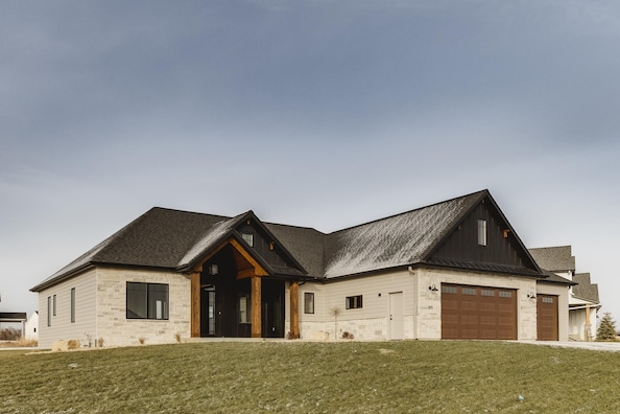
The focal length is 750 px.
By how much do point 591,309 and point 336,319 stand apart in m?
28.1

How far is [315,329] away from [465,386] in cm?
1799

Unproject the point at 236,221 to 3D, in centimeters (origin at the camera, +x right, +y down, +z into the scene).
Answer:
(-321, 62, 3256)

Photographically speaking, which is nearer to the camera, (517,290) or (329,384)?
(329,384)

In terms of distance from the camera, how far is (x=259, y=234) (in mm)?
33856

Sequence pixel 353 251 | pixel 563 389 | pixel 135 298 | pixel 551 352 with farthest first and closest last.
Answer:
pixel 353 251 → pixel 135 298 → pixel 551 352 → pixel 563 389

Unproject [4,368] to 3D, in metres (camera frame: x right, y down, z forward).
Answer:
(-9.55, 5.04, 23.32)

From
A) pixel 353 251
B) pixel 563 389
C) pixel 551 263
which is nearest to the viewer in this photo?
pixel 563 389

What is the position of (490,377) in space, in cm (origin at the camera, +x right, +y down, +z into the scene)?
(461, 438, 1926)

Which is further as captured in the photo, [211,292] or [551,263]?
[551,263]

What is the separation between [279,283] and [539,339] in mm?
12930

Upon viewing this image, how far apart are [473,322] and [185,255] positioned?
12.7 meters

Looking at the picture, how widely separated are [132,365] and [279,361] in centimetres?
441

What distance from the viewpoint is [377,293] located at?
3283 centimetres

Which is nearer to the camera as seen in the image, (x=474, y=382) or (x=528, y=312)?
(x=474, y=382)

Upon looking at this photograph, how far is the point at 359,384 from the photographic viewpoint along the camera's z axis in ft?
63.1

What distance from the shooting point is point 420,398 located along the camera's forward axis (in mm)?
17577

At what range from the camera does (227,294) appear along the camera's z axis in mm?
34005

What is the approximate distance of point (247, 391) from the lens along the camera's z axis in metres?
19.0

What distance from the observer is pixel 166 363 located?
2250 cm

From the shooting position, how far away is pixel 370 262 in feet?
112

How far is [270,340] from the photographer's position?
32347mm

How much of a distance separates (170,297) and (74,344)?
4.28 m
